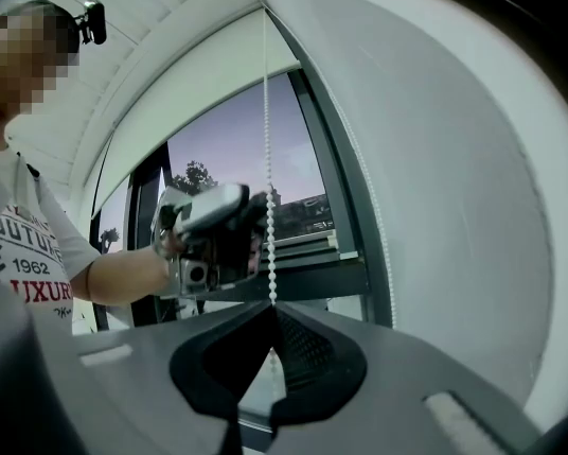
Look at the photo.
How far are the surface at (332, 270) and the surface at (211, 184) from each other in cm? Answer in JSON.
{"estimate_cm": 43.5}
how far away is the surface at (137, 269) from the camera in this shot
In cm, please. Answer in JSON.
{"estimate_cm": 18.7}
Say which is nearer to the lens: the surface at (332, 270) or the surface at (191, 234). Answer in JSON.
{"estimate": "surface at (191, 234)"}
closest to cam between the surface at (293, 231) and the surface at (142, 247)? Answer in JSON.
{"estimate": "surface at (293, 231)"}
So is the surface at (211, 184) further from the camera than 30 cm, would you say? Answer in JSON.
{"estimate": true}
How far away from the viewer does the surface at (251, 235) sit in cm? Answer in JSON.
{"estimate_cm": 18.8}
Estimate the real-world distance between the surface at (137, 269) and the surface at (191, 234). In cm, please. Answer in JSON.
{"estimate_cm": 14.0}
